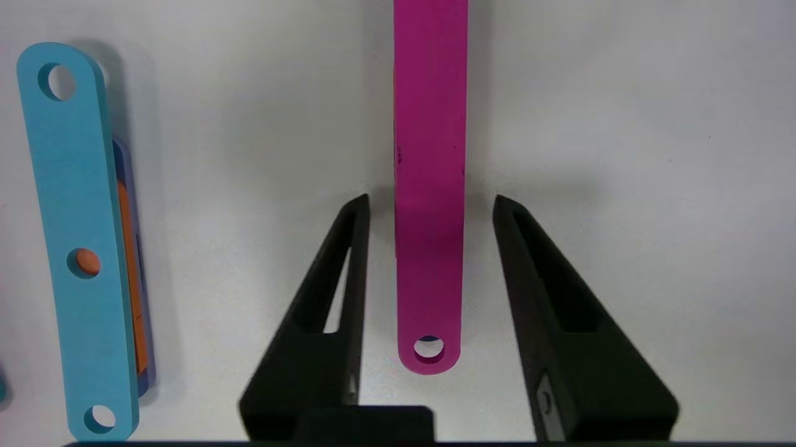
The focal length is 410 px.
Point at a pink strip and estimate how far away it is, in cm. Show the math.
Location: (429, 187)
Endpoints: (395, 187), (464, 187)
Apparent size = 464 − 395 = 69 px
Physical size ≈ 2.0 cm
Distance from the camera = focal length × physical size / apparent size = 410 × 2.0 / 69 = 11.9 cm
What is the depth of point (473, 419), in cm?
13.8
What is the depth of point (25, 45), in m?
0.110
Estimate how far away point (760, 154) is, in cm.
12.2
